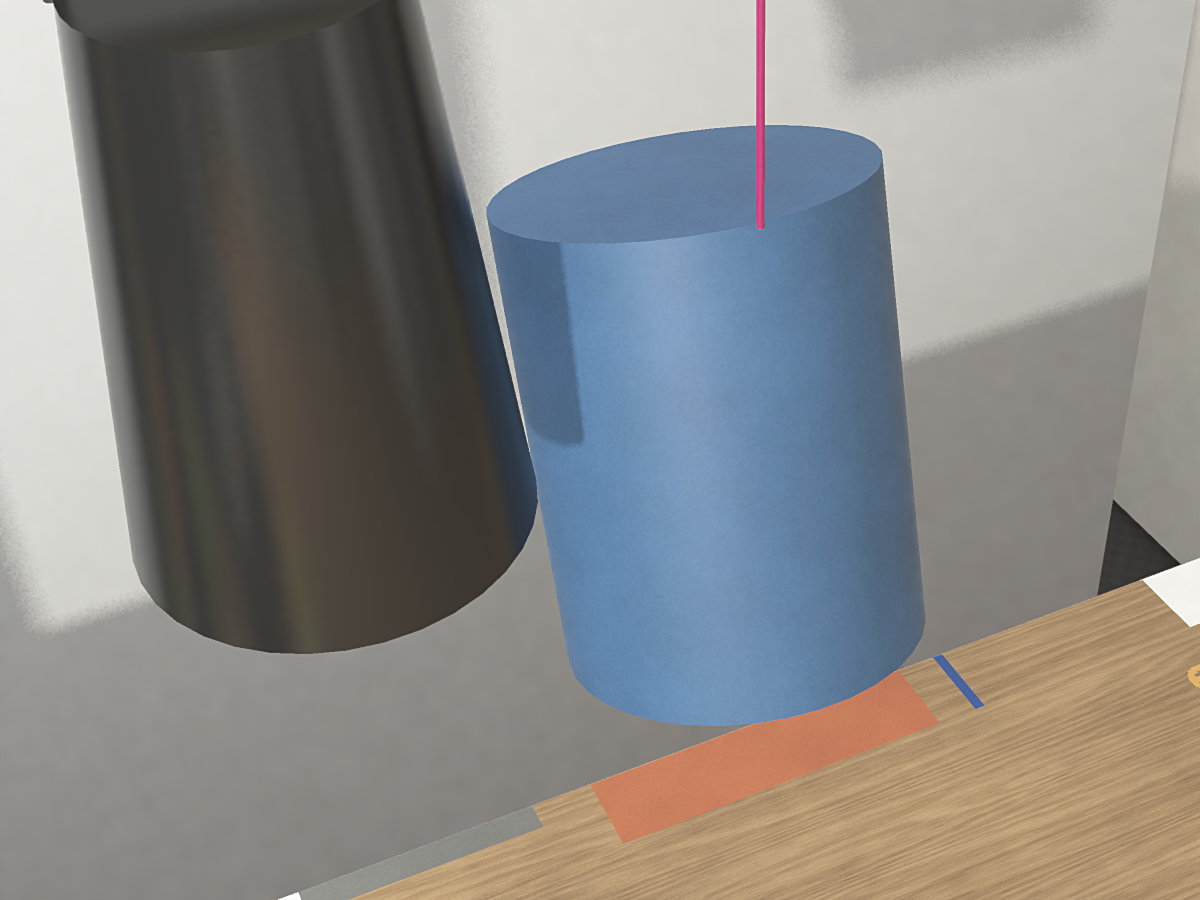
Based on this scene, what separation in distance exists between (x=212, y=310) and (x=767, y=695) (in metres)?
0.151

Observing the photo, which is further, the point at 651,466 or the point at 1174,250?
the point at 1174,250

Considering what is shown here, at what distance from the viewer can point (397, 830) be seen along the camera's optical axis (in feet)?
3.580

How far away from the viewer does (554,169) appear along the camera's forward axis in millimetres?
382

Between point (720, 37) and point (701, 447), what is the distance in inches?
21.94

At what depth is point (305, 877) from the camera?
1082mm

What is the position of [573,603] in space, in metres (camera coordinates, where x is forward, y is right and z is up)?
(0.374, -0.006, -0.032)

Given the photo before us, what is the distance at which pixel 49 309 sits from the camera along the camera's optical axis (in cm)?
79.7

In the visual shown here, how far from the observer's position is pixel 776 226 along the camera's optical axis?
1.064ft

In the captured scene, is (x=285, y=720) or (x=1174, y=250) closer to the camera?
(x=285, y=720)

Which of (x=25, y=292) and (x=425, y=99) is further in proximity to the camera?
(x=25, y=292)

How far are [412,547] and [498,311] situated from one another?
0.615 meters

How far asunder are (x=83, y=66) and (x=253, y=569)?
3.28 inches

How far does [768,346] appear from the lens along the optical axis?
0.332 m

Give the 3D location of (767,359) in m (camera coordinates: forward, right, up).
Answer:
(0.333, 0.031, 0.017)

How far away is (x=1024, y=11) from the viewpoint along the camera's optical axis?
0.924 meters

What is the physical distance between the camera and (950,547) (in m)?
1.150
